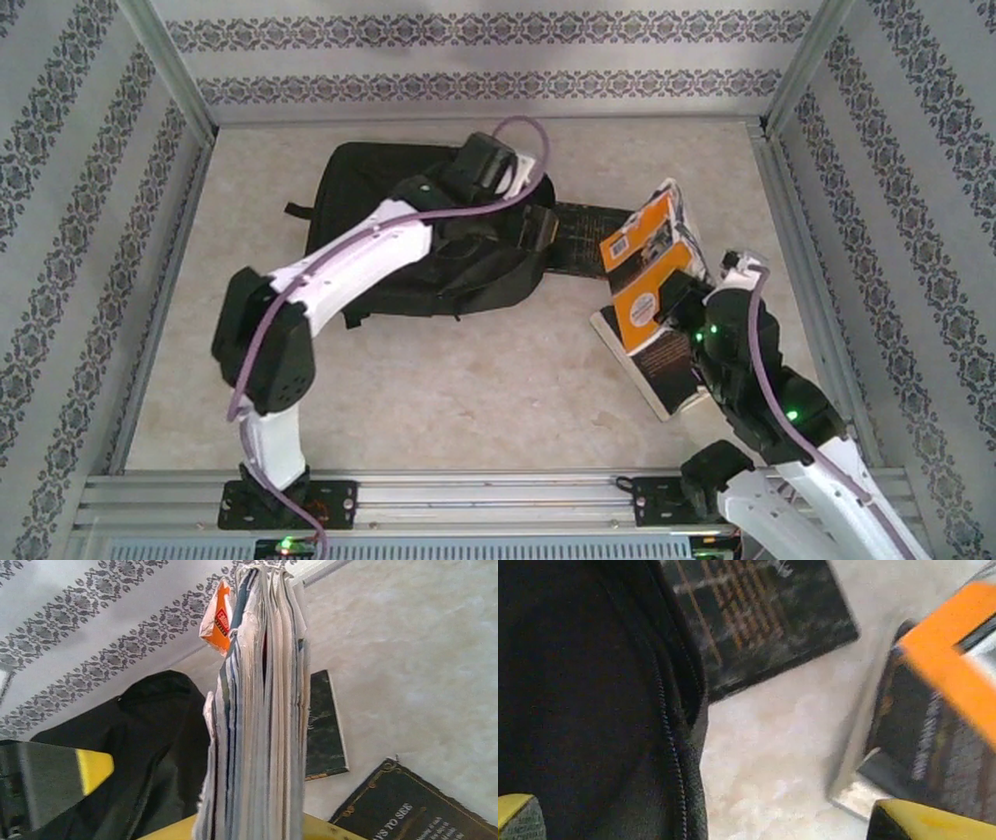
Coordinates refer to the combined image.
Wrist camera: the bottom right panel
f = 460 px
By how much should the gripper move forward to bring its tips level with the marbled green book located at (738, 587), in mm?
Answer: About 210 millimetres.
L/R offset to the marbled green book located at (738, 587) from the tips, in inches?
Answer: Something like 0.8 inches right.
